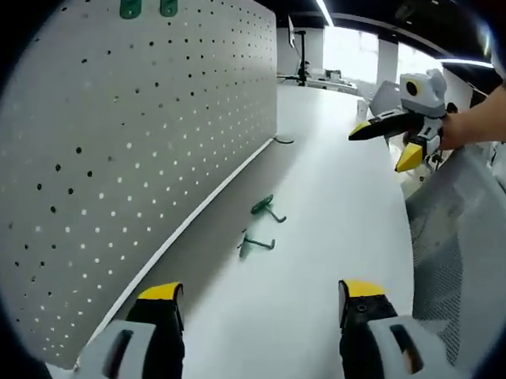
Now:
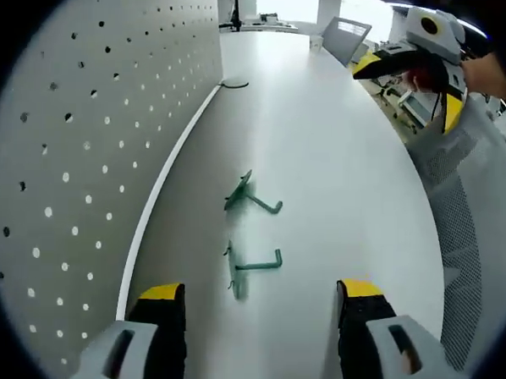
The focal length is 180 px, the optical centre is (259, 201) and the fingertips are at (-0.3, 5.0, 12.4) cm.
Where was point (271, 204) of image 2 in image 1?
[279, 216]
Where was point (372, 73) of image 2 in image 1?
[364, 136]
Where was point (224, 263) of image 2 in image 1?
[240, 237]
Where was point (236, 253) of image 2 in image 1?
[248, 235]
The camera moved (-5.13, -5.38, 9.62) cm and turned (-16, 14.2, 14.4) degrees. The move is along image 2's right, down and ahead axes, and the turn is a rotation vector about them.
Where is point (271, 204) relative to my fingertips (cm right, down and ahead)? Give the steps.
Match in image 1: (279, 216)
Lens distortion: small
With the camera's turn undone = (279, 216) rotated by (16, -14.2, -14.4) degrees = (231, 166)
Shift in x = 231 - 271 = -40 px
Pixels from centre = 231 - 259 = -28 px
Depth = (focal length * move right - pixels from centre * move ahead) / shift = (180 * (-5.13) - (-28) * 9.62) / (-40) = (-923.4 - (-269.36)) / (-40) = -654.04 / (-40) = 16.4 cm
Right of the camera = (x - centre x) * depth / focal length = (271 - 259) * 16.4 / 180 = 1.1 cm
Down from the camera = (y - centre y) * depth / focal length = (204 - 201) * 16.4 / 180 = 0.3 cm
From the fingertips = (right, down, depth) - fingertips = (1.1, 0.3, 16.4) - (-0.3, 5.0, 12.4) = (1.4, -4.7, 4.0) cm
Would closing now pinch that exact spot? no
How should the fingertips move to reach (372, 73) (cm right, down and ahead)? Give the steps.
Match in image 1: (364, 136)
Lens distortion: too large to triangulate
Depth ≈ 13.7 cm
Right of the camera ≈ 13.3 cm
Down from the camera ≈ -15.0 cm
From the fingertips = (right, down, depth) - fingertips = (13.3, -15.0, 13.7) - (-0.3, 5.0, 12.4) = (13.6, -20.0, 1.3) cm
Would closing now pinch that exact spot? no
